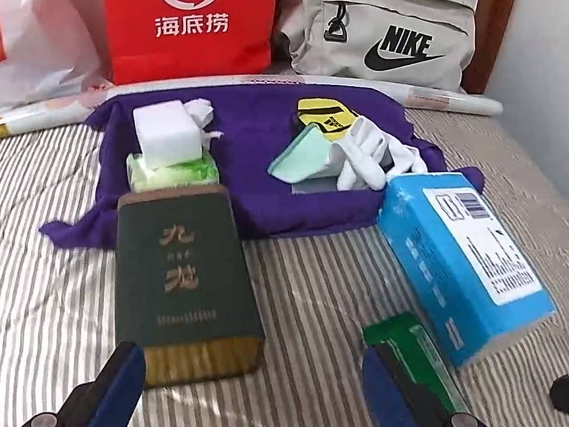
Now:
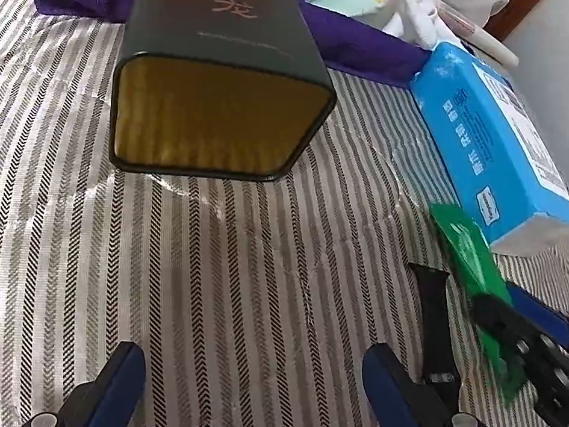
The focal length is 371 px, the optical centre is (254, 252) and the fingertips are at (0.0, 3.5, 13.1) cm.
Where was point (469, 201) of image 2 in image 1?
[440, 328]
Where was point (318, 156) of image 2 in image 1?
[287, 337]
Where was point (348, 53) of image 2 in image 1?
[309, 223]
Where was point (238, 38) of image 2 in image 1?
[186, 315]
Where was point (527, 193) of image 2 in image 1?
[482, 323]
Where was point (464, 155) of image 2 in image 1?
[429, 288]
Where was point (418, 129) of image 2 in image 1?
[386, 266]
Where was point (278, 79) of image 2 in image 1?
[217, 341]
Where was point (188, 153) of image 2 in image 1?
[187, 369]
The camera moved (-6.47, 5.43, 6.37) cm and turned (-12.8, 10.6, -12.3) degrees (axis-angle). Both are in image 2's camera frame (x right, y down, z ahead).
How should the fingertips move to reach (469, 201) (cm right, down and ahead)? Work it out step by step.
Match in image 1: (440, 328)
Lens distortion: too large to triangulate
Estimated depth ~ 21.8 cm
Right of the camera ~ 14.5 cm
Down from the camera ~ -3.4 cm
From the fingertips = (right, down, depth) - fingertips = (14.5, -3.4, 21.8) - (0.0, 3.5, 13.1) = (14.5, -6.9, 8.7) cm
Between the fingers? no
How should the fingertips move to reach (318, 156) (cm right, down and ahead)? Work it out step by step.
Match in image 1: (287, 337)
Lens distortion: small
Without the rotation = (287, 337) rotated by (12.8, -10.6, 12.3) degrees = (209, 251)
Parallax in x = 209 - 318 = -109 px
Pixels from centre = 209 - 254 = -45 px
Depth = (focal length * move right - pixels from centre * move ahead) / parallax = (371 * (-6.47) - (-45) * 6.37) / (-109) = (-2400.37 - (-286.65)) / (-109) = -2113.72 / (-109) = 19.4 cm
Right of the camera ~ 3.5 cm
Down from the camera ~ -5.2 cm
From the fingertips = (right, down, depth) - fingertips = (3.5, -5.2, 19.4) - (0.0, 3.5, 13.1) = (3.5, -8.7, 6.3) cm
Between the fingers? no
